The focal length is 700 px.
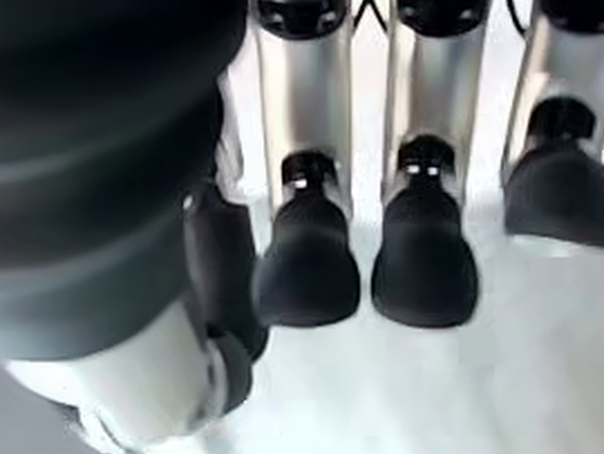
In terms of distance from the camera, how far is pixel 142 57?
0.264 feet

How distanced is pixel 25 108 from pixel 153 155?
0.02m

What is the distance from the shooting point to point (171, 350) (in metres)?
0.14

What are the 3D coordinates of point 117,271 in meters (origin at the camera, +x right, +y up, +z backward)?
(-0.029, -0.007, -0.111)

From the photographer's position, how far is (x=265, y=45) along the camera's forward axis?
5.23 inches

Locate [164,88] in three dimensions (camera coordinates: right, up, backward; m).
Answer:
(-0.016, 0.016, -0.085)

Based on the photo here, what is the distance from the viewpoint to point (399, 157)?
159 millimetres

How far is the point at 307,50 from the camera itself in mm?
137

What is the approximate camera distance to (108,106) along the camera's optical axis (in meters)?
0.08

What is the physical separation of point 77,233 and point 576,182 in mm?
96

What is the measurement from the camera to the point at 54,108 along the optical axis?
79 millimetres

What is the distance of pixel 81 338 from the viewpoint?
0.12 m

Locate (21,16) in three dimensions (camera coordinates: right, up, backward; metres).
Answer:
(-0.027, 0.020, -0.072)

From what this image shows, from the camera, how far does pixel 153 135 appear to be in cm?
9.3

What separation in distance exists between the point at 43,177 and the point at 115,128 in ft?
0.04
